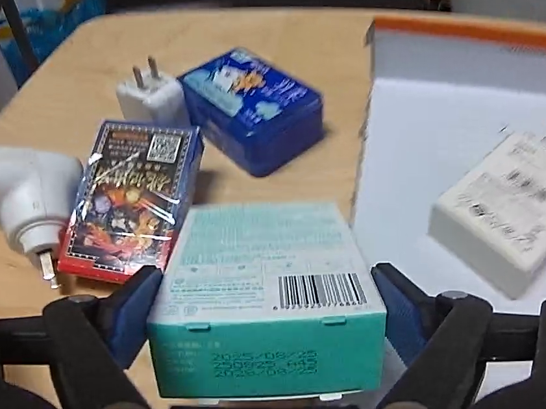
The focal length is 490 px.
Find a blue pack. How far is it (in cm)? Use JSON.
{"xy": [259, 115], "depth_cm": 27.5}
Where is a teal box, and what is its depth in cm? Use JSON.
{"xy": [269, 305], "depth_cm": 12.0}
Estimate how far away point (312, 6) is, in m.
1.250
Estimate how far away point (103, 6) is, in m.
1.260
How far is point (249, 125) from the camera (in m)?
0.269
